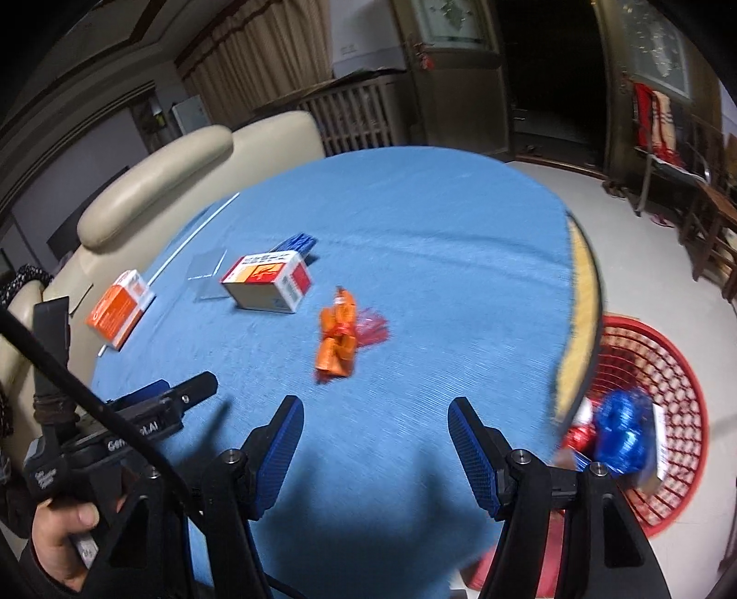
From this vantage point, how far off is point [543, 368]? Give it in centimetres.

17.8 cm

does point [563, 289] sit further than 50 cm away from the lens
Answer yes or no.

No

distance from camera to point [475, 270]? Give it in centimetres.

25.9 cm

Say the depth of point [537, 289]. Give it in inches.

8.9 in

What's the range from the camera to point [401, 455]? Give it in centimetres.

16.6 cm

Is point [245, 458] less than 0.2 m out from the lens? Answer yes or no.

Yes

